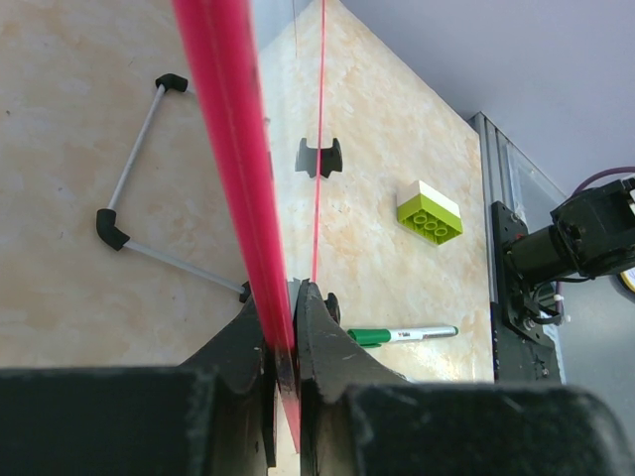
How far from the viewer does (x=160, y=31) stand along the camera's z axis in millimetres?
344

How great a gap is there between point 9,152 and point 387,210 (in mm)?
328

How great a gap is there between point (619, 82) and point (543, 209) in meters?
0.220

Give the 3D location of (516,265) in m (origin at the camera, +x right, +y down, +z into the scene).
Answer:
(0.242, 0.033, 0.541)

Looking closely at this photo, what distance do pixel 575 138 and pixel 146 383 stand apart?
89.1cm

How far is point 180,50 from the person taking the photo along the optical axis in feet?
1.144

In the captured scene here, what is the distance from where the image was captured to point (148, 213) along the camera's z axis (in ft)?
0.877

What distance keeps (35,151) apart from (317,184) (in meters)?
0.223

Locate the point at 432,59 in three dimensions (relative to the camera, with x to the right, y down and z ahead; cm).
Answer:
(18.3, -28.9, 70.4)

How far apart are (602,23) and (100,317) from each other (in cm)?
75.0

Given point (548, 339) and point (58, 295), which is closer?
point (58, 295)

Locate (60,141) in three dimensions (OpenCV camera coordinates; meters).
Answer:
(-0.157, -0.059, 0.249)

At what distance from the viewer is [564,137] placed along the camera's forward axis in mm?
777

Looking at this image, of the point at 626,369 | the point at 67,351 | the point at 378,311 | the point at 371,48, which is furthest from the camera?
the point at 626,369

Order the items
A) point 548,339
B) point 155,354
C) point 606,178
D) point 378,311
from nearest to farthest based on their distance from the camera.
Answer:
1. point 155,354
2. point 378,311
3. point 548,339
4. point 606,178

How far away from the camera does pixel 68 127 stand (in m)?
0.256

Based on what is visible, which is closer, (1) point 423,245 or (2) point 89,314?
(2) point 89,314

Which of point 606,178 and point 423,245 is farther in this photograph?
point 606,178

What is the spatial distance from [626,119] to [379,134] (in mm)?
500

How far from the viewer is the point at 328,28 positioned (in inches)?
21.18

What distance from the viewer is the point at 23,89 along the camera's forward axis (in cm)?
24.7

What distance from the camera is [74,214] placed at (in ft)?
0.777

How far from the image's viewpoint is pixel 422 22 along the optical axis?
664mm
